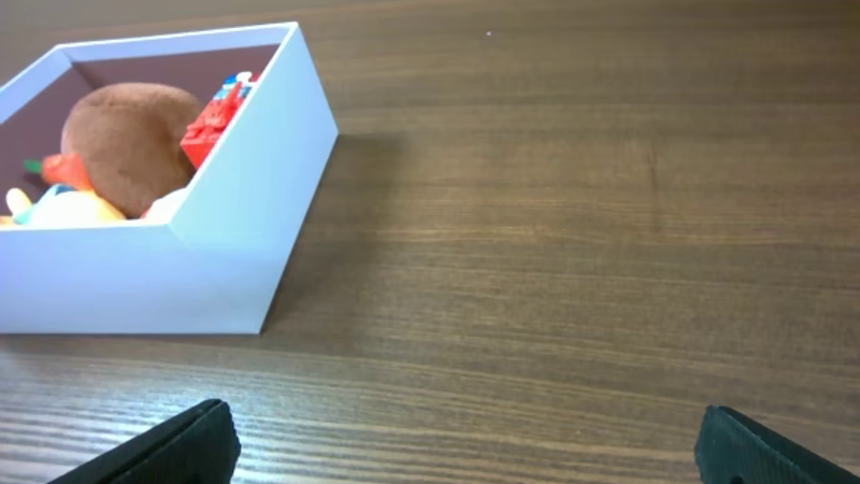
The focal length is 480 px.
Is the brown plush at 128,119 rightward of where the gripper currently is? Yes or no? no
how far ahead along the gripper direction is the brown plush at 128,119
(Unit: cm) 21.7
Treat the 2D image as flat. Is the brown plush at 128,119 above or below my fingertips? above
